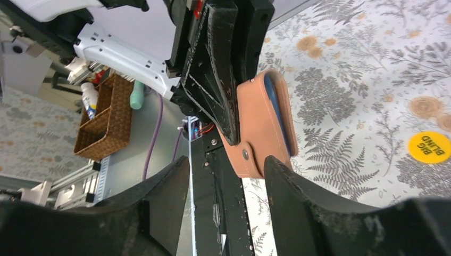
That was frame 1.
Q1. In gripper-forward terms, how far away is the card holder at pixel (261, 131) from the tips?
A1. 4.0 centimeters

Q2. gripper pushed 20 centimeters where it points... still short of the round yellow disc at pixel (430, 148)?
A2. no

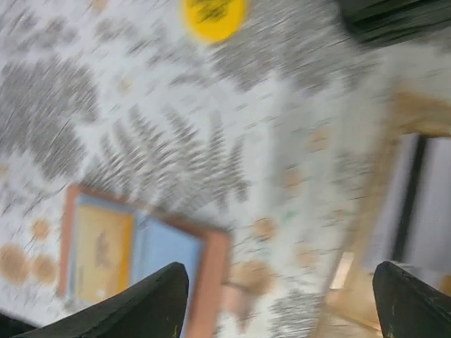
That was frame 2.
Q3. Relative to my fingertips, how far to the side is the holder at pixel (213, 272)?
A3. 5.4 centimeters left

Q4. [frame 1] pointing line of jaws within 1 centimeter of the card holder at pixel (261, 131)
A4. no

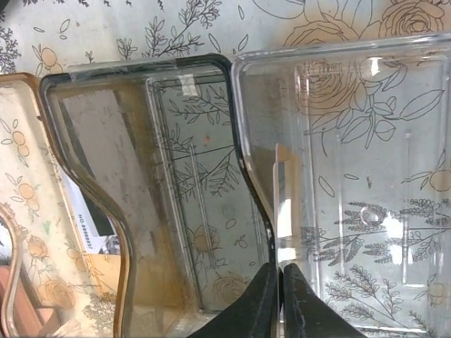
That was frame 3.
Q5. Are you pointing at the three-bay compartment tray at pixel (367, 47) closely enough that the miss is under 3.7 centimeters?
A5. no

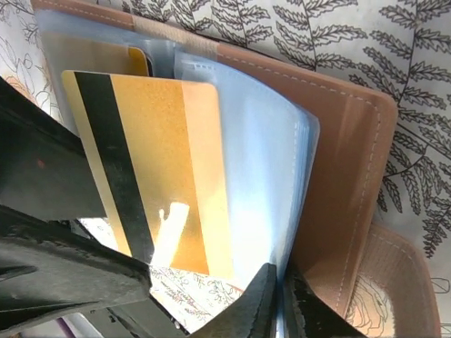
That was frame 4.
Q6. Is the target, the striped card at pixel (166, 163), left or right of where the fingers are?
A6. left

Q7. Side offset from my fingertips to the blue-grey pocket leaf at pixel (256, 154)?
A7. 0.7 centimeters left

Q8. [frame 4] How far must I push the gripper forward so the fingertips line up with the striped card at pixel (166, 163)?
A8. 2.4 centimeters

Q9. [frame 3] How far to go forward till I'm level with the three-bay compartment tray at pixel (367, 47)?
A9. 8.2 centimeters

